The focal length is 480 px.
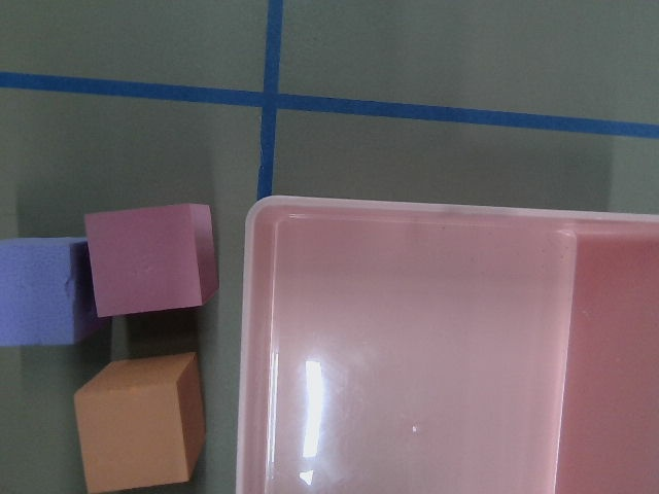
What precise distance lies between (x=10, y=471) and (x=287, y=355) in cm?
21.0

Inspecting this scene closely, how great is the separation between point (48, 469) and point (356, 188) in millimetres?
294

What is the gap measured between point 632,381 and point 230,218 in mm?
282

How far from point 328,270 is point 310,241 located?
0.02 m

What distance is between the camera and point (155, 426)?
28.1 centimetres

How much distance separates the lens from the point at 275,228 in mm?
332

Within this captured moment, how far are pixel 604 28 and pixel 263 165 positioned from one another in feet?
0.87

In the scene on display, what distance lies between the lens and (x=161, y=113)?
1.055 ft

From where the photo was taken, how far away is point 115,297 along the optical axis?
0.27m

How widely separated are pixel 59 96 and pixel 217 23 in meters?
0.12

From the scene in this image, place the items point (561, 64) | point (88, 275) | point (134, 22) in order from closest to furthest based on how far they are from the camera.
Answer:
1. point (88, 275)
2. point (134, 22)
3. point (561, 64)

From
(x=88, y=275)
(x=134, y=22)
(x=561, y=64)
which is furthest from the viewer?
(x=561, y=64)

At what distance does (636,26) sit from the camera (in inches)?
13.52

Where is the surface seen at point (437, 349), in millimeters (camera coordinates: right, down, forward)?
(78, 76, 348)

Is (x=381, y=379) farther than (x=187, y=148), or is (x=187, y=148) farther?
(x=381, y=379)

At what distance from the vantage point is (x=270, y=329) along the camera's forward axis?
0.34m

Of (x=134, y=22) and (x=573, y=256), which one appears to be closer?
(x=134, y=22)

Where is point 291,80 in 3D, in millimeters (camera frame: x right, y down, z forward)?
(-27, -113, 327)

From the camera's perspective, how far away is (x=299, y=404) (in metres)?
0.34

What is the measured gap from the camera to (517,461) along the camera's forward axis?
0.36 meters

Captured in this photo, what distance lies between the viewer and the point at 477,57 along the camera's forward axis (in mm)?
336

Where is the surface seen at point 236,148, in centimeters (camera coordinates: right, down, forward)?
(-6.5, -6.7, 32.8)
